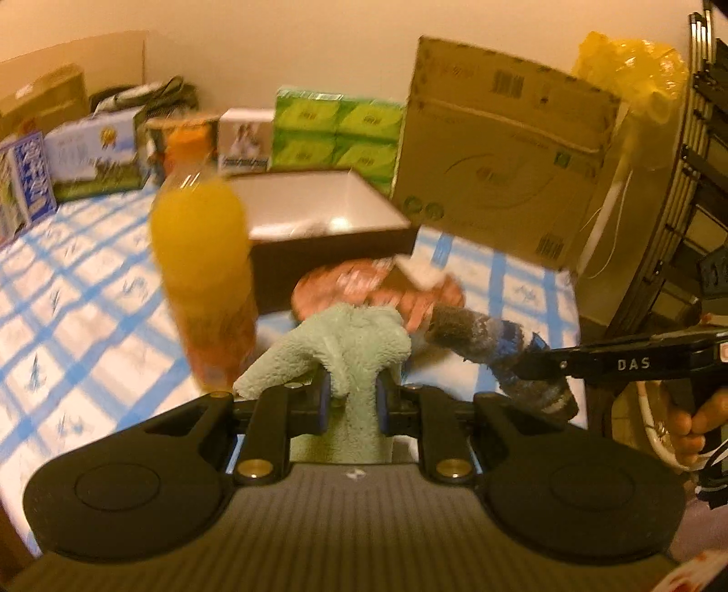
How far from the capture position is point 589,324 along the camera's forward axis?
1.211m

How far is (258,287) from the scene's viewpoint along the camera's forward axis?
41.1cm

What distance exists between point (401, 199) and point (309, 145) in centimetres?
22.9

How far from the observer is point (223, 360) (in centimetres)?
30.8

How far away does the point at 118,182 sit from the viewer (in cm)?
68.9

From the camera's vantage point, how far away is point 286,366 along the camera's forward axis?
13.1 cm

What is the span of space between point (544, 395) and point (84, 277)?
0.653 meters

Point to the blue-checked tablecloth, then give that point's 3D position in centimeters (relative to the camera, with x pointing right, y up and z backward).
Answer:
(68, 319), at (-43.1, -4.6, -37.5)

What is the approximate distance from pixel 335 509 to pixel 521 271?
686 millimetres

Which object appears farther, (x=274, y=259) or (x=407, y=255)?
(x=407, y=255)

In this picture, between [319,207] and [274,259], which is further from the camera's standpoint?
[319,207]

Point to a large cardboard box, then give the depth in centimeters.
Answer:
(505, 164), 57.7 centimeters

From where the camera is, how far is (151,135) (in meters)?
0.662

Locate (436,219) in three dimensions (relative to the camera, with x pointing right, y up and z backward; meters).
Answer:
(0.175, 0.148, -0.707)

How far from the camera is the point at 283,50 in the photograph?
1084 millimetres

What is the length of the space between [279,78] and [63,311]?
1186 mm

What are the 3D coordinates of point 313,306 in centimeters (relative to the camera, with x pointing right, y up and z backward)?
(-4.4, -1.9, -35.7)

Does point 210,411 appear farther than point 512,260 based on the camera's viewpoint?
No

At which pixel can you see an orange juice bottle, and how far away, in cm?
[203,278], 25.0 cm

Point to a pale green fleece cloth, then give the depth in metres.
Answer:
[346, 346], 0.127 metres

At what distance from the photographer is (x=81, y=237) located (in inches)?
21.21
